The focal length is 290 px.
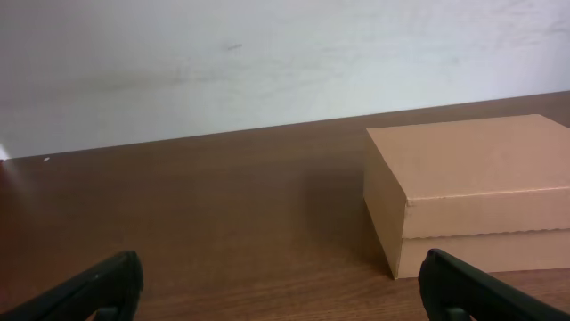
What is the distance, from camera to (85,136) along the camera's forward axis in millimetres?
609

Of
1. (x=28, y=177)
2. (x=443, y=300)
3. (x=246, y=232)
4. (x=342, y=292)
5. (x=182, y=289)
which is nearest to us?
(x=443, y=300)

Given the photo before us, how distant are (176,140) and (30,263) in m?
0.326

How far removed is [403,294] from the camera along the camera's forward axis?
26.3cm

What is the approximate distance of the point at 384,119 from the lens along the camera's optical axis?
1.958 ft

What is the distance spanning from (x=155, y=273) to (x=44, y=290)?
0.394 ft

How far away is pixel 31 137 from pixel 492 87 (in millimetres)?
989

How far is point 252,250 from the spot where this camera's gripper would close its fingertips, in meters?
0.245

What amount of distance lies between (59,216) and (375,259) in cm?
44.6

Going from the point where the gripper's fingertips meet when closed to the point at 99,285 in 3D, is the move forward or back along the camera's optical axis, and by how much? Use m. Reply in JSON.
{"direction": "back", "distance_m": 0.022}

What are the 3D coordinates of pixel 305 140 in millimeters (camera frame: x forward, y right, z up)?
(553, 37, 40)

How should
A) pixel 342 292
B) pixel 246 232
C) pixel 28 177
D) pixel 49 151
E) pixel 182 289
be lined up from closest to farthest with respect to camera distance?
pixel 342 292 → pixel 182 289 → pixel 246 232 → pixel 28 177 → pixel 49 151

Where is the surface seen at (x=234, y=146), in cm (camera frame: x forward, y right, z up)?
(56.1, -10.1, 2.8)

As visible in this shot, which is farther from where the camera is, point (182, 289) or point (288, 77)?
point (288, 77)

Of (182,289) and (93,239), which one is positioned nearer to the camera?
(182,289)

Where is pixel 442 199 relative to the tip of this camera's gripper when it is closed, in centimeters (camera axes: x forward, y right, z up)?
(12.7, 12.1, 0.4)

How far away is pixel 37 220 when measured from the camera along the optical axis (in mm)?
417

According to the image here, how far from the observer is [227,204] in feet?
1.334

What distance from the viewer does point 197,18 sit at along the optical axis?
0.513 metres

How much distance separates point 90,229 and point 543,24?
0.870 m

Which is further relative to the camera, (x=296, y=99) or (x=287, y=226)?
(x=296, y=99)

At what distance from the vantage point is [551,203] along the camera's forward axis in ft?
0.727

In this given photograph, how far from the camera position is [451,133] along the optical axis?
308 mm

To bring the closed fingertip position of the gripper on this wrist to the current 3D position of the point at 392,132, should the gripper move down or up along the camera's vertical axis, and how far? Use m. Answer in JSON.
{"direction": "up", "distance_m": 0.066}

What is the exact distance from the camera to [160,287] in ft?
0.974

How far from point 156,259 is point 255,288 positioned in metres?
0.128

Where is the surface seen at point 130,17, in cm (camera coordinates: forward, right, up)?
(50.5, -27.5, 25.3)
